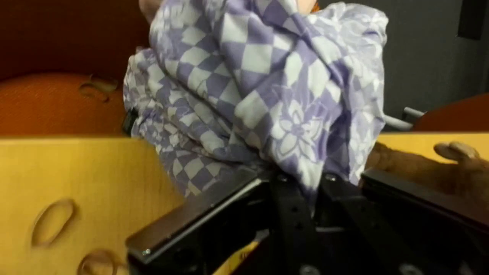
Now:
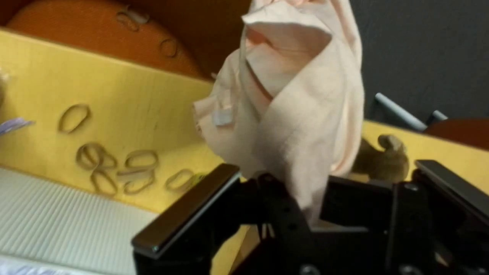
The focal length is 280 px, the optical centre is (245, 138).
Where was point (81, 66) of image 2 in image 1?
[57, 156]
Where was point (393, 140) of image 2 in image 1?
[463, 147]
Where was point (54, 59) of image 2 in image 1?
[17, 156]
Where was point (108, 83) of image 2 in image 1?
[97, 168]
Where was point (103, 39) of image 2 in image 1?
[68, 119]
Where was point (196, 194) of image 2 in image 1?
on the gripper
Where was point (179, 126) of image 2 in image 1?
hidden
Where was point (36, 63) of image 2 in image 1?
out of view
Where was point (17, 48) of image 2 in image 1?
out of view
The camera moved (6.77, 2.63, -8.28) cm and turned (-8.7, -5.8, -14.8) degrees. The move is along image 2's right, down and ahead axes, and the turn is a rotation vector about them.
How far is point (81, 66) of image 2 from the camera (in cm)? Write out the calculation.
Same point in image 1: (57, 156)
Lens distortion: small
With the camera's turn undone = (57, 156) rotated by (8.7, 5.8, 14.8) degrees = (100, 71)
Disparity in x = 100 - 81 = 19 px
Pixels from centre = 100 - 245 = -145 px
Depth = (focal length × move right - pixels from centre × move ahead) / disparity = (280 × 6.77 - (-145) × (-8.28)) / 19 = (1895.6 - 1200.6) / 19 = 695 / 19 = 36.6 cm
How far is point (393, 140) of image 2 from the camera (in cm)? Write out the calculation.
Same point in image 1: (463, 147)
Lens distortion: small
With the camera's turn undone = (463, 147) rotated by (8.7, 5.8, 14.8) degrees = (505, 168)
Disparity in x = 505 - 393 = 112 px
Pixels from centre = 505 - 245 = 260 px
Depth = (focal length × move right - pixels from centre × move ahead) / disparity = (280 × 6.77 - 260 × (-8.28)) / 112 = (1895.6 - (-2152.8)) / 112 = 4048.4 / 112 = 36.1 cm
